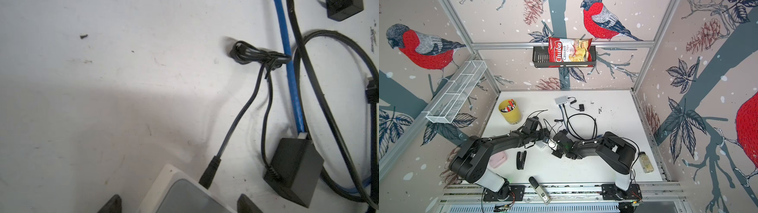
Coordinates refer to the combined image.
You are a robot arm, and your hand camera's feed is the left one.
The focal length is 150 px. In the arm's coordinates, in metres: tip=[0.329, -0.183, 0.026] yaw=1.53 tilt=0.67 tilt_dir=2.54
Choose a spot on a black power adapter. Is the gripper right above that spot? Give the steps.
Black power adapter: at (295, 170)
Going straight down, the gripper lands at: (168, 192)
Error right in the image ≈ 0.109 m
Error up in the image ≈ 0.009 m
Image right, in the arm's axes = (cos(yaw), sin(yaw)) = (cos(1.53), sin(1.53)) = (0.041, 0.999)
Image up, in the arm's axes = (-sin(yaw), cos(yaw)) = (-0.999, 0.041)
Move = error right · image right + error up · image up = 0.109 · (0.041, 0.999) + 0.009 · (-0.999, 0.041) = (-0.005, 0.109) m
Target = tip + move = (0.329, -0.183) + (-0.005, 0.109) = (0.324, -0.074) m
Length of the move = √((-0.005)² + 0.109²) = 0.109 m
Lined up (within 0.02 m)? 0.109 ≥ 0.02, so no
